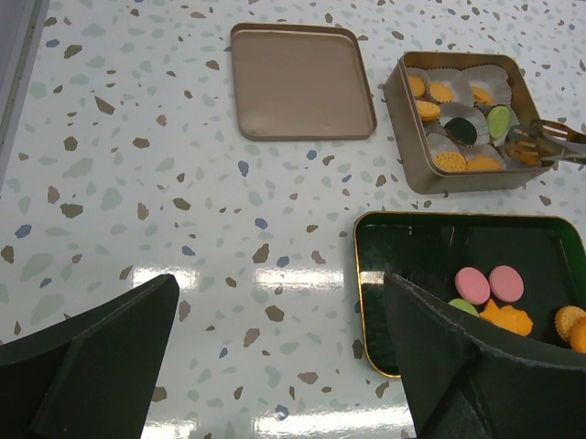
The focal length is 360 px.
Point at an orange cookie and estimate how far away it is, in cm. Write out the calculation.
Position in the image: (511, 319)
Endpoints: (485, 307), (531, 327)
Size in the image = sqrt((531 - 485)^2 + (327 - 307)^2) = 50 px
Actual size ≈ 5.6 cm
Distance from the camera = focal length * actual size / size in the image = 360 * 5.6 / 50 = 40.3 cm
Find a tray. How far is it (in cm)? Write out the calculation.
Position in the image: (302, 89)
Endpoints: (233, 82), (366, 80)
Size in the image = sqrt((366 - 233)^2 + (82 - 80)^2) = 133 px
Actual size ≈ 18.8 cm
Distance from the camera = focal length * actual size / size in the image = 360 * 18.8 / 133 = 50.9 cm
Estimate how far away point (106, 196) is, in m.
0.389
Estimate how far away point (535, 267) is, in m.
0.458
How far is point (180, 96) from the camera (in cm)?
44.8
